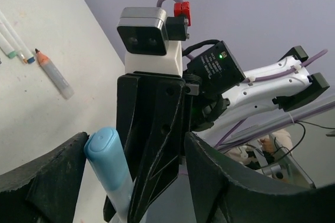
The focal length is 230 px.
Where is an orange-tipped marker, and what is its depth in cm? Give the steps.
Location: (52, 74)
Edge pixels: (35, 49), (70, 97)
Size in pixels = √((70 − 35)² + (97 − 49)²) = 59 px
Physical size ≈ 10.3 cm
Depth = focal length × physical size / size in pixels = 230 × 10.3 / 59 = 40.2 cm
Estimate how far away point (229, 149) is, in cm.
83.7
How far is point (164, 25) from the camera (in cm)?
19.6
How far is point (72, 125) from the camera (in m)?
0.408
